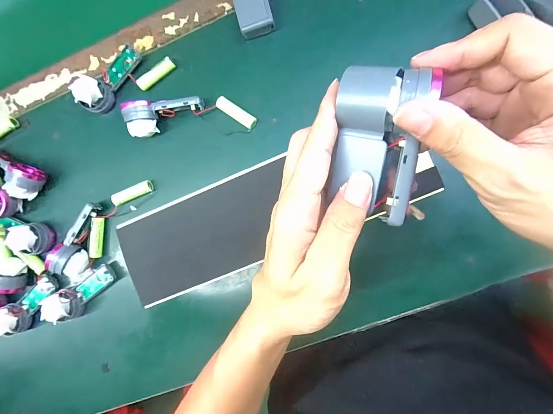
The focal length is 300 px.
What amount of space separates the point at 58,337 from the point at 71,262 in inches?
4.91

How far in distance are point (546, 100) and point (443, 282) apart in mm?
234

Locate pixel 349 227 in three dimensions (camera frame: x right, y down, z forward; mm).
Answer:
(43, 12, 177)

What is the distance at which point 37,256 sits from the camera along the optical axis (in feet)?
1.279

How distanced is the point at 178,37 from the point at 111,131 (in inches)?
5.76

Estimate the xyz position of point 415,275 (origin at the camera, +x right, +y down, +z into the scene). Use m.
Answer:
(0.156, 0.077, 0.339)

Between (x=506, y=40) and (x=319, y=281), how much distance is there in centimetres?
15.1

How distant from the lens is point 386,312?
0.343 metres

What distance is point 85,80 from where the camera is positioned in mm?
358

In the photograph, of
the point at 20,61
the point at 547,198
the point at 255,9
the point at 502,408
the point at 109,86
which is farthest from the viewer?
the point at 20,61

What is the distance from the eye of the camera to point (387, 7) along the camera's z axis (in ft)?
1.110

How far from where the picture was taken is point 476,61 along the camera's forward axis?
0.157 m

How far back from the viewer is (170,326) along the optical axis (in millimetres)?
370

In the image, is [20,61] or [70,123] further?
[20,61]

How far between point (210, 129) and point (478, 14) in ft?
1.014

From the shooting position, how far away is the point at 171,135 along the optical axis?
0.373m

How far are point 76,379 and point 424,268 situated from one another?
17.92 inches

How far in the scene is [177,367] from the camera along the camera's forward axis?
0.366 metres

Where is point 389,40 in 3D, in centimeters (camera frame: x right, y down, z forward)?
(12.5, -18.5, 33.6)

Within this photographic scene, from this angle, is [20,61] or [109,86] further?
[20,61]

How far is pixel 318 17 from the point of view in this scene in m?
0.347

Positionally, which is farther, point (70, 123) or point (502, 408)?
point (70, 123)

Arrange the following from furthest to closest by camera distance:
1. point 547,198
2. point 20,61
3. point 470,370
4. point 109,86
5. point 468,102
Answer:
point 20,61, point 109,86, point 470,370, point 468,102, point 547,198
